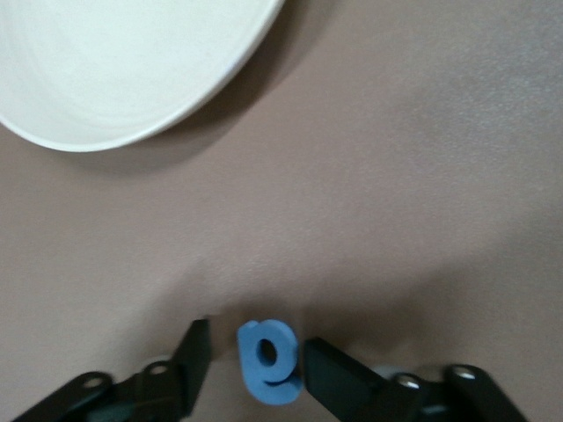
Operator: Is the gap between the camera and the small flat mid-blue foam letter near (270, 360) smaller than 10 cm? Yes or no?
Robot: No.
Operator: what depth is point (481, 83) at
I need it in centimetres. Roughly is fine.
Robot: 12 cm.
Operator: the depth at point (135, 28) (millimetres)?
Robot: 162 mm.
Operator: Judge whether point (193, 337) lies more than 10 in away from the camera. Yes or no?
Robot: No.
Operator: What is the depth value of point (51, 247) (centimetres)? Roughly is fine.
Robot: 19 cm.
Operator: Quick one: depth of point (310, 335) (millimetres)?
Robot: 140 mm.
